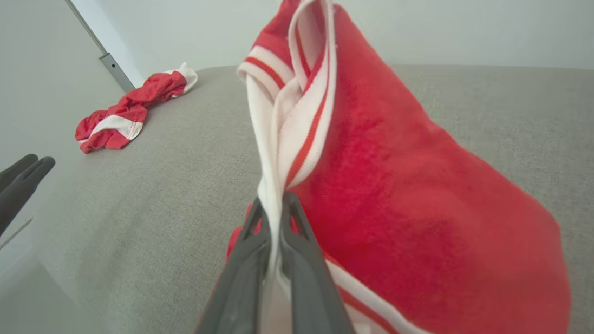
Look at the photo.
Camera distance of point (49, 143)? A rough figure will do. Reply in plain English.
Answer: It's about 887mm away.
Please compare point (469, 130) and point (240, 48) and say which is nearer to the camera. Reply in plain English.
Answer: It looks like point (469, 130) is nearer.
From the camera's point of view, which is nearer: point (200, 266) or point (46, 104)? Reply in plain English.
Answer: Point (200, 266) is closer.
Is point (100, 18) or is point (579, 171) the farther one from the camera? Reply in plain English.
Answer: Point (100, 18) is more distant.
